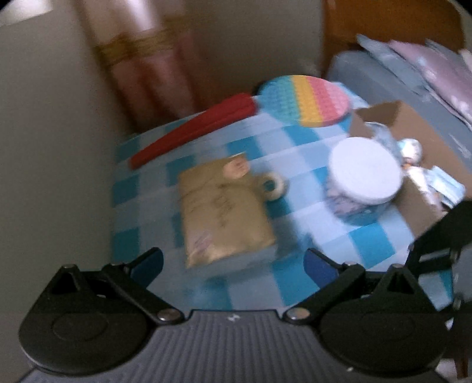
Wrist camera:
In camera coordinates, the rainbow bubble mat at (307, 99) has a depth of 16.0 inches.
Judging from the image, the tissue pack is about 5.4 inches long.
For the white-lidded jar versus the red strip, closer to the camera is the white-lidded jar.
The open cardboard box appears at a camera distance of 12.0 inches.
